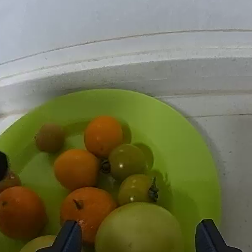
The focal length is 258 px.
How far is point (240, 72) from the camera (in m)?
0.218
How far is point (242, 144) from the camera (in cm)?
20.6
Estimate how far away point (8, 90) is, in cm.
25.6
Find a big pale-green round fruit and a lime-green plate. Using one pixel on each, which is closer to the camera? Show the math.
Big pale-green round fruit: pixel (139, 244), depth ≈ 11.8 cm
Lime-green plate: pixel (189, 136), depth ≈ 19.4 cm
Comparison: 11.8 < 19.4
Closer: big pale-green round fruit
